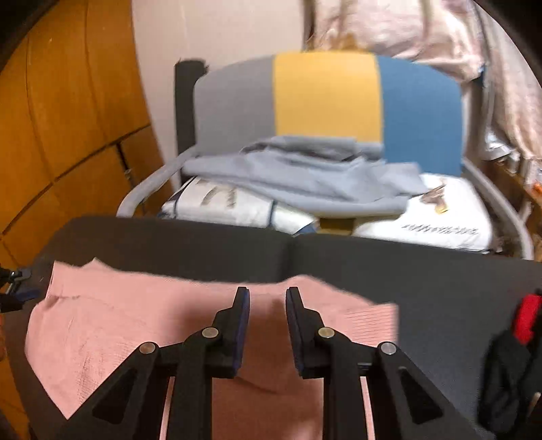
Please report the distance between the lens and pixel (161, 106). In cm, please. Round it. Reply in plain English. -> Pixel (161, 106) has a depth from the camera of 101 cm.
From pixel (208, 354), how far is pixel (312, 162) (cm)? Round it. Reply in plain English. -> Going straight from pixel (208, 354) to pixel (312, 162) covers 60 cm.
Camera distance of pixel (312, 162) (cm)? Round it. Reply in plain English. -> Pixel (312, 162) appears at a camera distance of 58 cm.
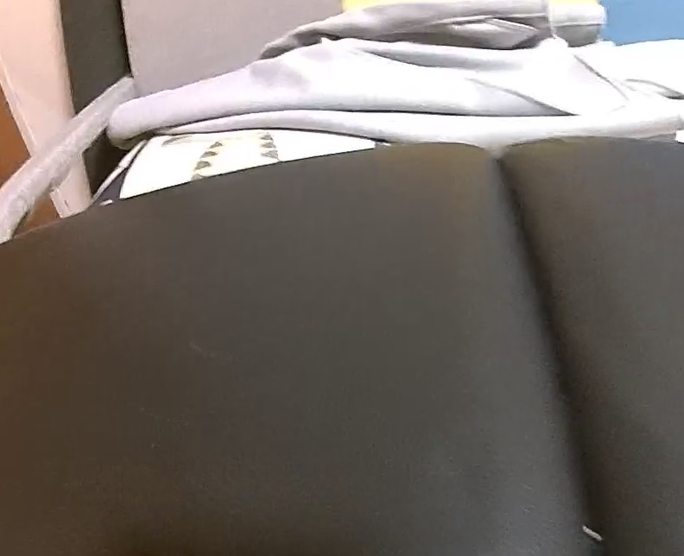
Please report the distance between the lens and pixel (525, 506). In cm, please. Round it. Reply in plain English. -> Pixel (525, 506) has a depth from the camera of 13 cm.
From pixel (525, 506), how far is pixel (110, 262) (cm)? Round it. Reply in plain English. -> Going straight from pixel (525, 506) to pixel (110, 262) covers 26 cm.
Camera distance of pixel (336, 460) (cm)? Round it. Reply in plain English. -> Pixel (336, 460) appears at a camera distance of 16 cm.
